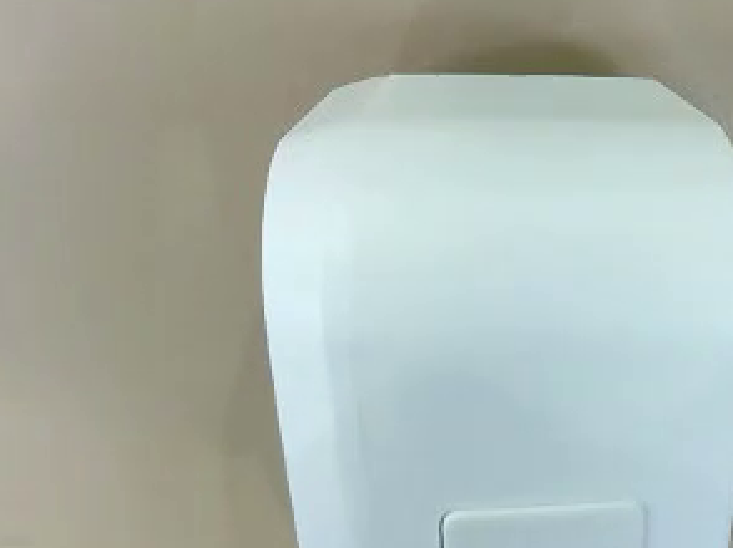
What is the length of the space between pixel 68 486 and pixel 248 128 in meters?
0.087

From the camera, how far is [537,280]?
7.9 centimetres

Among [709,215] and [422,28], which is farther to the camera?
[422,28]

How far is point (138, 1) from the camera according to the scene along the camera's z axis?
0.146 m

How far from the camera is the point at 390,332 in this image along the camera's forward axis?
0.268 feet

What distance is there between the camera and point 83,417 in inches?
6.87

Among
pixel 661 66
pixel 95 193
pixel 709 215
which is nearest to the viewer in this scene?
pixel 709 215

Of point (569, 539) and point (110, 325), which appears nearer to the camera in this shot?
point (569, 539)

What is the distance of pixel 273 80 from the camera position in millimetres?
147

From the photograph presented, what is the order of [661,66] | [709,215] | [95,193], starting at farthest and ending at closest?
[95,193] → [661,66] → [709,215]

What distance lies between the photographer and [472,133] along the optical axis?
0.085m

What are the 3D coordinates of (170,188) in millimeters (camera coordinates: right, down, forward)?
(-35, -15, 156)

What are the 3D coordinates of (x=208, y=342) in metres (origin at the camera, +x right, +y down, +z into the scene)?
(-0.030, 0.012, 0.165)

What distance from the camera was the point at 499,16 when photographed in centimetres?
13.9

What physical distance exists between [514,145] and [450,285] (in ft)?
0.049

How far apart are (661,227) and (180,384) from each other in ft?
0.370

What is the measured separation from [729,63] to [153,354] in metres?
0.115

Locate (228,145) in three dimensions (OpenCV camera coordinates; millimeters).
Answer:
(-24, -22, 152)

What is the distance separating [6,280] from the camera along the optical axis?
167mm

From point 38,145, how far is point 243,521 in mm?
84

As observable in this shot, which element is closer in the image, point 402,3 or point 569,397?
point 569,397

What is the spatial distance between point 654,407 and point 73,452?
13.3cm

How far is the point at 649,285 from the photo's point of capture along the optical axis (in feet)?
0.256
